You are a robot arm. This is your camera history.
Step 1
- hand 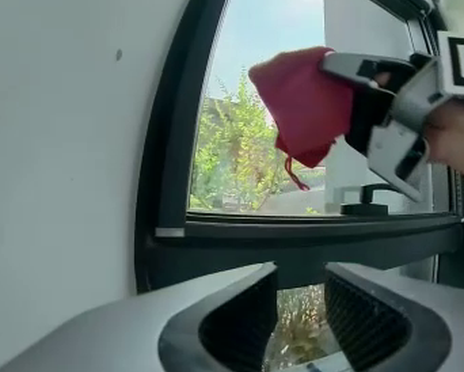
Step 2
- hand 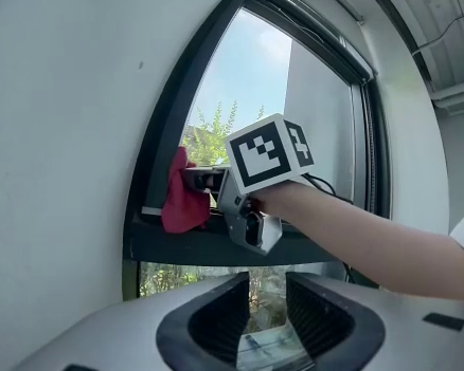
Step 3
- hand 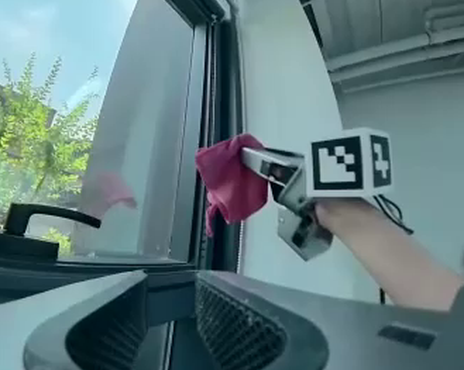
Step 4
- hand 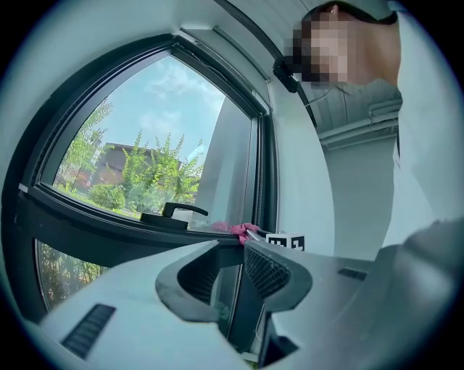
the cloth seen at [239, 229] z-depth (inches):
14.7
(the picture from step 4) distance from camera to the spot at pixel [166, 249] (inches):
7.7
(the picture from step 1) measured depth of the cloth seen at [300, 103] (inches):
7.8
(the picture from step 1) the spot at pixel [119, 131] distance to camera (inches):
6.4
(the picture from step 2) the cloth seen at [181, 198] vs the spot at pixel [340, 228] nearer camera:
spot at pixel [340, 228]
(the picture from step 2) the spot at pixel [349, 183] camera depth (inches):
22.4
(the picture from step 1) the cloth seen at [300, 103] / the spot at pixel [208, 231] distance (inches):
7.0
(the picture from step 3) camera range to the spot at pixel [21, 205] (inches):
6.5
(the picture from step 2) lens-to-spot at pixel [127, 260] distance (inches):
8.4
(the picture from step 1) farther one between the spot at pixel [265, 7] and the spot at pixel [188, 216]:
spot at pixel [265, 7]
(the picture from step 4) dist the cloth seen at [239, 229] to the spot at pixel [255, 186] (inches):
8.1
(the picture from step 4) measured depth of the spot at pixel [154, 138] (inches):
11.4
